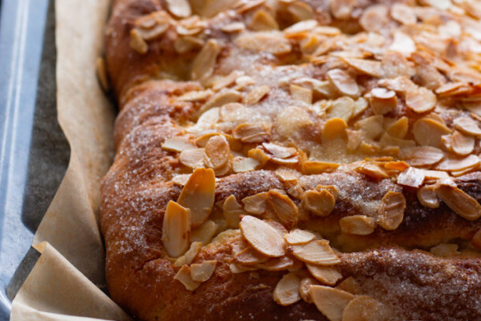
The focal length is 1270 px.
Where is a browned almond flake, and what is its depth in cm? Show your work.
Pixel: (176, 229)
Edges: (175, 257), (177, 202)
Span in pixels = √((177 - 175)² + (257 - 202)²) = 55 px
True span ≈ 1.8 cm
Depth = focal length × true span / span in pixels = 1270 × 1.8 / 55 = 41.6 cm
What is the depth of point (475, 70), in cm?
47.0
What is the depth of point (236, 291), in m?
0.408
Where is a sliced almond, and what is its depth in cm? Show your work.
Pixel: (199, 195)
Edges: (193, 226), (203, 169)
Span in pixels = √((203 - 193)² + (226 - 169)²) = 58 px
True span ≈ 2.0 cm
Depth = focal length × true span / span in pixels = 1270 × 2.0 / 58 = 43.8 cm
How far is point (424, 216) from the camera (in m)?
0.419
